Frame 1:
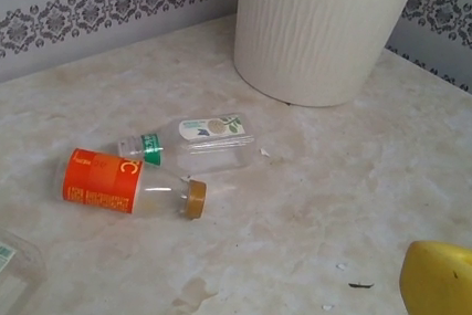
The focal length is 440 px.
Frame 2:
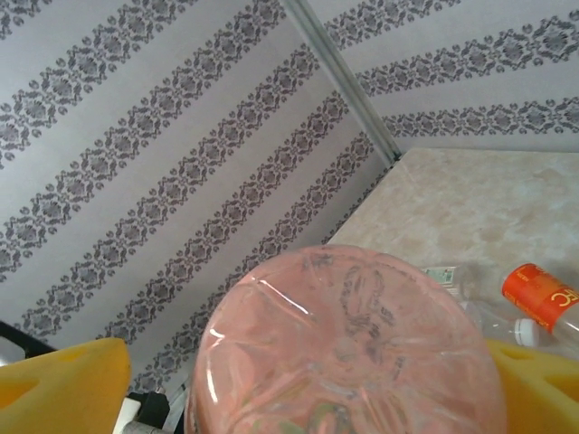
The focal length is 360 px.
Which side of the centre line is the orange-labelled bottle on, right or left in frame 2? Right.
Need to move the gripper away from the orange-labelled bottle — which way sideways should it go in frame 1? Right.
